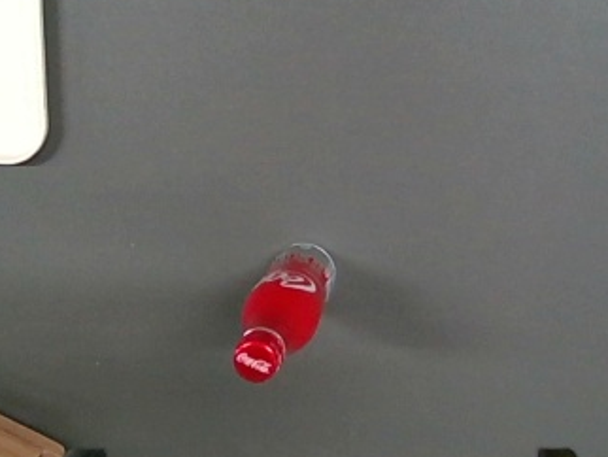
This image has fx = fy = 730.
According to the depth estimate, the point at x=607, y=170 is 0.553 m from the camera.
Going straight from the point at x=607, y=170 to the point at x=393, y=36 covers 0.197 m.
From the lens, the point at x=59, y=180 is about 0.625 m away.
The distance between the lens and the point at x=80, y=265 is 0.639 m.
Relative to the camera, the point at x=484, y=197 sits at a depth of 0.573 m.
